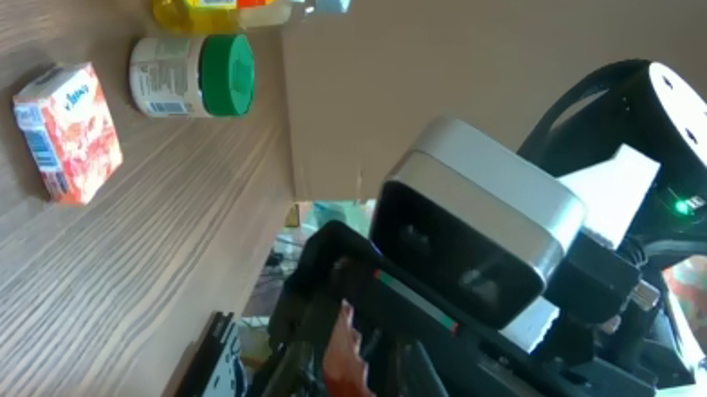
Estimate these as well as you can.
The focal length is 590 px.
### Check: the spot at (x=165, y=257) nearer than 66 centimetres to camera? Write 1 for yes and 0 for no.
1

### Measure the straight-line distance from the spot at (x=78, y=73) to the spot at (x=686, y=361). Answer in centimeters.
around 35.8 centimetres

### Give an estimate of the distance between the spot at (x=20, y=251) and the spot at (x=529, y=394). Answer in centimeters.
around 29.7 centimetres

